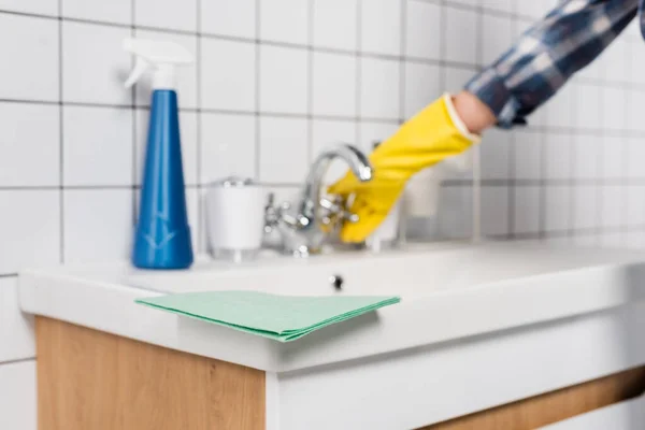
- In terms of depth, which comes first from the camera: the folded green rag near (269, 311) or the blue spray bottle near (160, 161)?
- The folded green rag is closer to the camera.
- Identify the larger of the folded green rag near (269, 311) and the small white container near (234, 217).
- The folded green rag, by longest dimension.
- Determine whether the small white container near (234, 217) is wider than 0.029 m. Reply YES or NO.
- YES
- i need the depth for the yellow rubber glove near (402, 165)
Round it.
- The depth is 1.7 m.
- How big is the blue spray bottle near (160, 161) along its longest side? Round it.
- Maybe 0.3 m.
